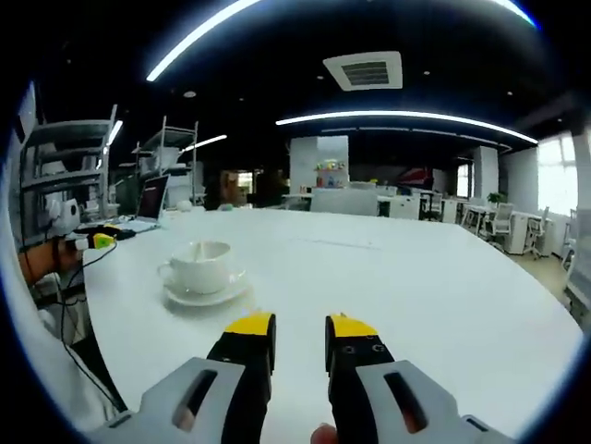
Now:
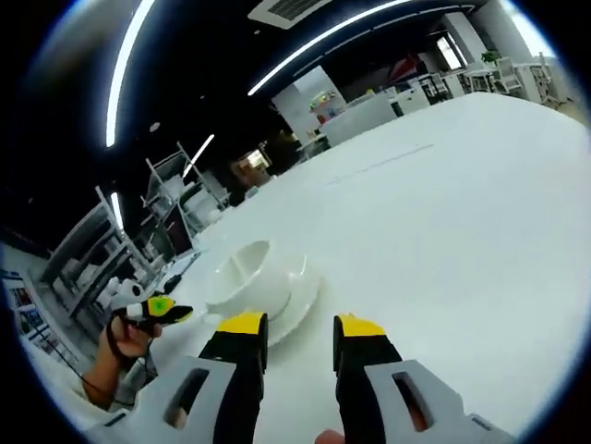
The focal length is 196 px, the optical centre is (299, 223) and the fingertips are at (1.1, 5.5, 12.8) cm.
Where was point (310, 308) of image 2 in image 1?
[233, 299]
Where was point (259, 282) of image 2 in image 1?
[210, 266]
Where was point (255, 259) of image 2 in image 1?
[214, 251]
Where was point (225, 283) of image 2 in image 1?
[188, 252]
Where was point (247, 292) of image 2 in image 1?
[199, 266]
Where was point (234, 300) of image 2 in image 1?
[189, 265]
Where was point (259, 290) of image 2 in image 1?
[208, 271]
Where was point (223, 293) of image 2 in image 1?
[184, 257]
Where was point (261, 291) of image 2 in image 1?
[209, 272]
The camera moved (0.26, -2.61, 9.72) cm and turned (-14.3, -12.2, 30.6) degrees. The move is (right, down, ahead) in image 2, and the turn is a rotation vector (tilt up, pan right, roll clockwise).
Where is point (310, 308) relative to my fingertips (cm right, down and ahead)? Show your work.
Match in image 1: (233, 299)
Lens distortion: too large to triangulate
Depth ≈ 19.3 cm
Right of the camera ≈ 1.1 cm
Down from the camera ≈ 9.0 cm
Offset = (right, down, depth) - fingertips = (1.1, 9.0, 19.3) - (1.1, 5.5, 12.8) = (0.0, 3.5, 6.5) cm
If I closed now, would that point be between the fingertips? no
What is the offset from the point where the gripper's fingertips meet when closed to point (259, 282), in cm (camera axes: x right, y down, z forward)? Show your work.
Match in image 1: (210, 266)
Lens distortion: too large to triangulate
Depth ≈ 15.9 cm
Right of the camera ≈ -3.5 cm
Down from the camera ≈ 5.1 cm
Offset = (right, down, depth) - fingertips = (-3.5, 5.1, 15.9) - (1.1, 5.5, 12.8) = (-4.6, -0.4, 3.1) cm
If I closed now, would that point be between the fingertips? no
